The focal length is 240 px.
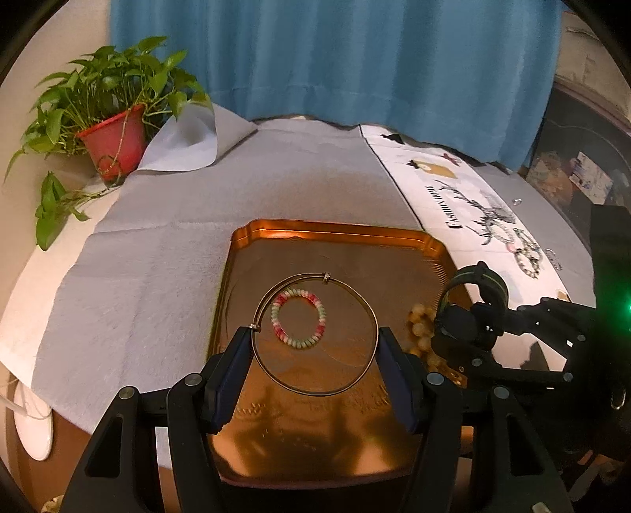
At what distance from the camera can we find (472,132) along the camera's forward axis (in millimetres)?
484

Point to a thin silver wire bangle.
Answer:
[368,316]

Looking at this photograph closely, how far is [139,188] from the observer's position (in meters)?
0.335

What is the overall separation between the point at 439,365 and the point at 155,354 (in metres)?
0.248

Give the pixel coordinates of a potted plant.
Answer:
[110,138]

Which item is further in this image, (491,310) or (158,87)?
(158,87)

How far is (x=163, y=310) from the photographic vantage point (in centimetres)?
20.0

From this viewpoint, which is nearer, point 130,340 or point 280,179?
point 130,340

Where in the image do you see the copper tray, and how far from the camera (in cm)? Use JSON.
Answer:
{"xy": [339, 233], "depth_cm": 28.0}

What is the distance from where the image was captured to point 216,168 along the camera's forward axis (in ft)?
1.253

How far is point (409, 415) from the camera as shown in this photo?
6.3 centimetres

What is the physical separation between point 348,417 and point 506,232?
423 millimetres

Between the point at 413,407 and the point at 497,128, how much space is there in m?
0.743

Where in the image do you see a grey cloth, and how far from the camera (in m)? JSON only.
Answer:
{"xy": [157, 257], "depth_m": 0.242}

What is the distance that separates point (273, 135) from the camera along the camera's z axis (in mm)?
498

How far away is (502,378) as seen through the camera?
92mm

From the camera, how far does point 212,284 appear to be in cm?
22.6

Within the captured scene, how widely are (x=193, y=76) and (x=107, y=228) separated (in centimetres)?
31.5

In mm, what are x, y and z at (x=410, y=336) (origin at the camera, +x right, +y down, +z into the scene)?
(90, 63, 207)

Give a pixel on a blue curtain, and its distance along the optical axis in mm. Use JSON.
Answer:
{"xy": [335, 59], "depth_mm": 412}

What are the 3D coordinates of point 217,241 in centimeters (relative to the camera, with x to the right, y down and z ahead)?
(-11.2, -3.1, 26.5)

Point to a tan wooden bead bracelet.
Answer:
(420, 328)

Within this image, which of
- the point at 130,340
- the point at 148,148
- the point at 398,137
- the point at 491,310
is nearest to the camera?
the point at 491,310
